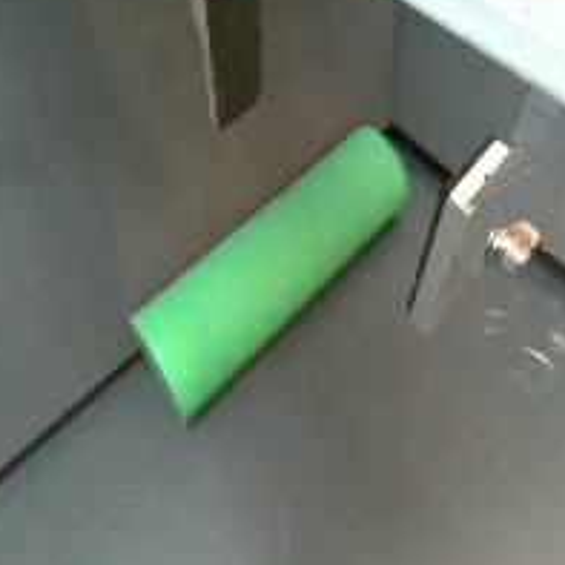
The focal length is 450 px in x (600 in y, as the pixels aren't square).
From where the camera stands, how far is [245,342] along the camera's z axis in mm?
203

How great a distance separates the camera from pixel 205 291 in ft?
0.660

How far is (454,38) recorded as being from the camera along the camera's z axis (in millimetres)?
268

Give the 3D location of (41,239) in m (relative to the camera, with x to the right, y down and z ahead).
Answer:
(-0.102, -0.014, 0.191)

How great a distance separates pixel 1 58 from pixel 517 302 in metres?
0.255

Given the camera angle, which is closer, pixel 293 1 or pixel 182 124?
pixel 182 124

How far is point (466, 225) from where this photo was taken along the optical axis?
10.4cm

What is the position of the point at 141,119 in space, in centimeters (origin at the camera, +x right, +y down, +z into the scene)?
(-6.5, -5.7, 20.9)

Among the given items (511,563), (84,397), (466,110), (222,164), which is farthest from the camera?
(466,110)

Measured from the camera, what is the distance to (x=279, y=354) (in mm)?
221

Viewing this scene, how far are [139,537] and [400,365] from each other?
13.0 centimetres

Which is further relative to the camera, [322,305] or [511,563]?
[322,305]

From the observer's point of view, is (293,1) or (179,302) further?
(293,1)

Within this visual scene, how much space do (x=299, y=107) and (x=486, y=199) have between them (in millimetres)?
167

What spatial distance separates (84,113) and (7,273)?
60mm

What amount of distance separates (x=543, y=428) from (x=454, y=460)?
4.5 cm

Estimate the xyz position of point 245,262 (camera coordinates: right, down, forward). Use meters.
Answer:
(-0.017, -0.007, 0.210)

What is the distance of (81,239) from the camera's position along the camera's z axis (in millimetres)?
199

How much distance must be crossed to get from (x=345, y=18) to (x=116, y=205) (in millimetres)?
157

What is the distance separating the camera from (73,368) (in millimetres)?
200

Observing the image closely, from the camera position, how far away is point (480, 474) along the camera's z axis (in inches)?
7.59

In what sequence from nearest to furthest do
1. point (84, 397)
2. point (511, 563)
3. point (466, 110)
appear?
point (511, 563)
point (84, 397)
point (466, 110)

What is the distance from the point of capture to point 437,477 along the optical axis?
0.193 meters
